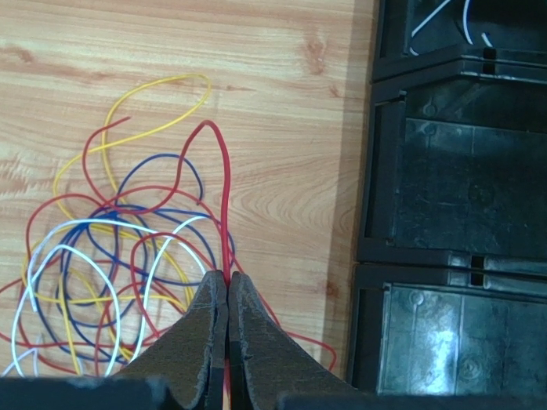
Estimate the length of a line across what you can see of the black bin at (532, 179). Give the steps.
Real size ≈ 11.9 cm
Opposite edges: (527, 274), (546, 69)
Size in the image = sqrt((546 - 527)^2 + (274 - 69)^2) = 206 px
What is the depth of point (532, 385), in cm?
34.5
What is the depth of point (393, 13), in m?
0.345
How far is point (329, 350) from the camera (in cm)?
34.9
